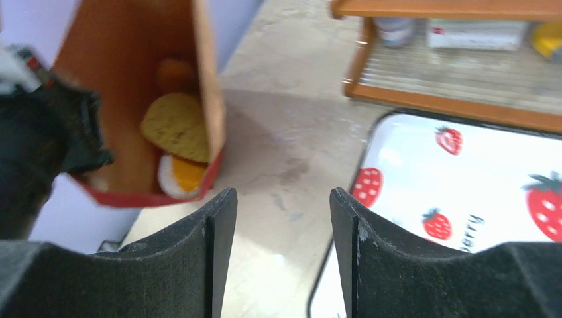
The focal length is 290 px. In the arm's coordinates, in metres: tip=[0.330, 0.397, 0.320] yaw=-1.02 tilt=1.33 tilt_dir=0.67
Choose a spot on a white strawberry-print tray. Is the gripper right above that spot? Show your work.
White strawberry-print tray: at (457, 178)
Going straight down, the gripper lands at: (378, 250)
Offset right in the image ≈ 0.117 m
Offset up in the image ≈ 0.087 m
Image right, in the arm's axes = (cos(yaw), sin(yaw)) = (cos(-1.02), sin(-1.02)) = (0.523, -0.852)
Image up, in the arm's axes = (-sin(yaw), cos(yaw)) = (0.852, 0.523)
Move = offset right × image right + offset up × image up = 0.117 × (0.523, -0.852) + 0.087 × (0.852, 0.523) = (0.135, -0.054) m
Goal = tip + move = (0.330, 0.397) + (0.135, -0.054) = (0.465, 0.343) m
Distance to move = √(0.135² + (-0.054)²) = 0.145 m
Lined up (within 0.02 m)? 0.145 ≥ 0.02, so no
